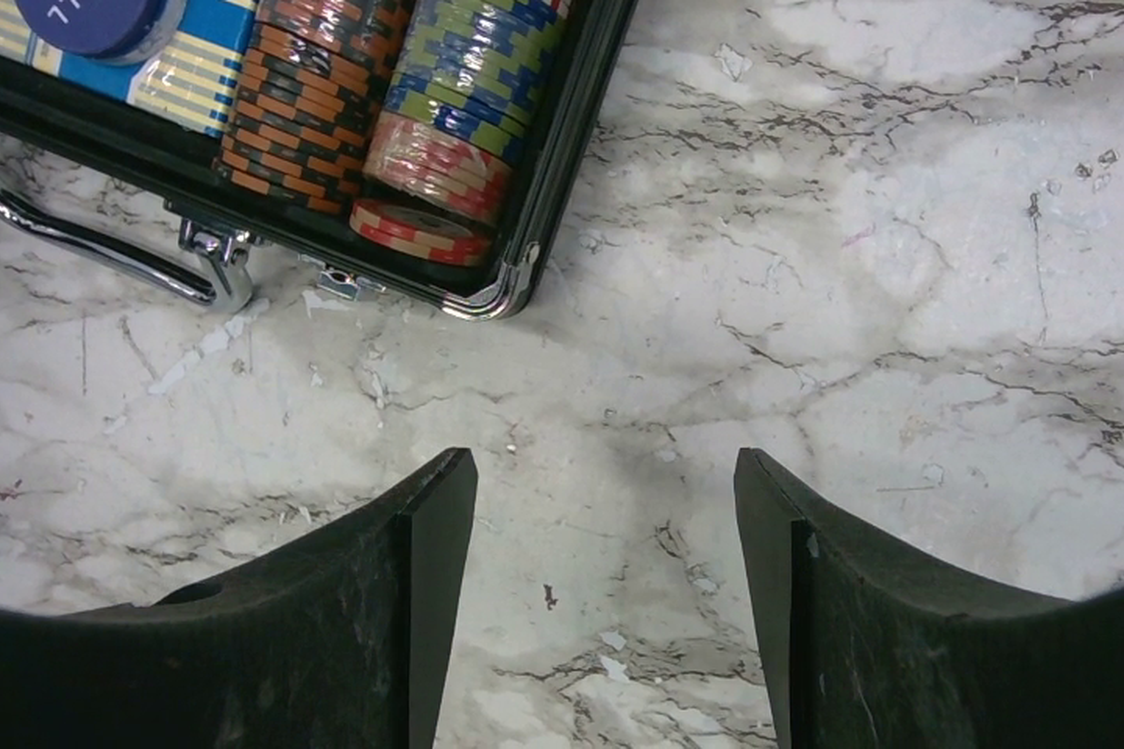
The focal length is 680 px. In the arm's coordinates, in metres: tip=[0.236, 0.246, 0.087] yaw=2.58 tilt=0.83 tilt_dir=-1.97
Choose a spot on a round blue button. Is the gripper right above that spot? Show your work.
Round blue button: at (96, 30)
Going straight down, the gripper lands at: (654, 424)
Gap right in the image ≈ -0.156 m
Gap up in the image ≈ 0.119 m
Image right, in the arm's axes = (cos(yaw), sin(yaw)) = (cos(2.58), sin(2.58)) = (-0.846, 0.533)
Image up, in the arm's axes = (-sin(yaw), cos(yaw)) = (-0.533, -0.846)
Move = gap right × image right + gap up × image up = -0.156 × (-0.846, 0.533) + 0.119 × (-0.533, -0.846) = (0.069, -0.184) m
New position = tip + move = (0.236, 0.246) + (0.069, -0.184) = (0.305, 0.062) m
Length of the move = √(0.069² + (-0.184)²) = 0.197 m
Lined up (within 0.02 m)? 0.197 ≥ 0.02, so no
